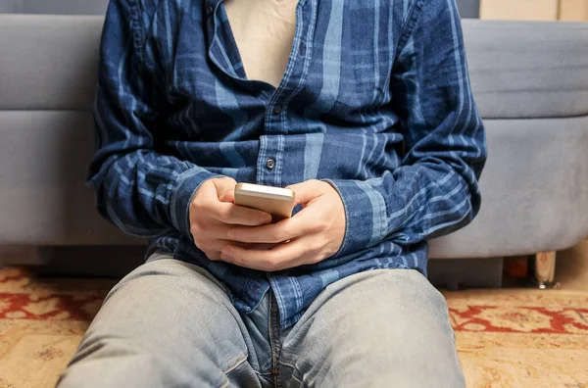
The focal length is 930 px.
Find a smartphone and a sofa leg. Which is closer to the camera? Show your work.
Smartphone: pixel (266, 199), depth ~ 103.0 cm
Sofa leg: pixel (543, 270), depth ~ 176.9 cm
Depths: 103.0 < 176.9
Answer: smartphone
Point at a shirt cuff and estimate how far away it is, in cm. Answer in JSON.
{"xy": [361, 215], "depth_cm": 113.8}
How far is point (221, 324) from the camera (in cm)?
110.1
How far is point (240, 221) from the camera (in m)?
1.088
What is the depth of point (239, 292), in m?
1.154
